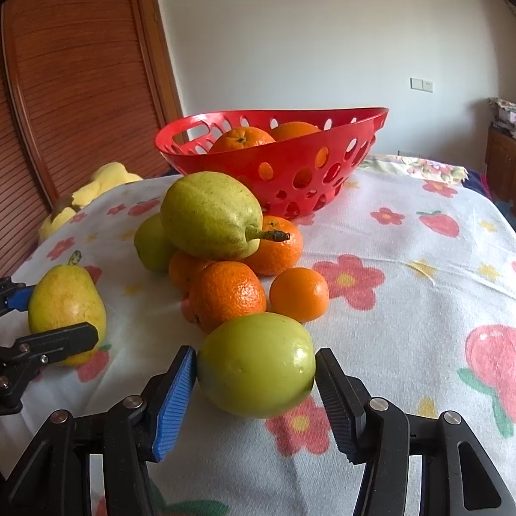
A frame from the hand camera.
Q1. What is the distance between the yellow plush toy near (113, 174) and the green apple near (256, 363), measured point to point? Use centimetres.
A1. roughly 77.7 centimetres

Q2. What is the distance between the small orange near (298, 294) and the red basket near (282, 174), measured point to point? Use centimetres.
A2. roughly 9.4 centimetres

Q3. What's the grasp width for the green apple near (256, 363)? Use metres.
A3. About 0.050 metres, judging by the image.

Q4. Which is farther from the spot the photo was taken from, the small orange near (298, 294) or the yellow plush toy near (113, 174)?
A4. The yellow plush toy is further.

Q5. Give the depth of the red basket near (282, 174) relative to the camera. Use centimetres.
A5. It's about 18.3 centimetres away.

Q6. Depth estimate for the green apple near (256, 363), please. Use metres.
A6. I'd estimate 0.096 metres.

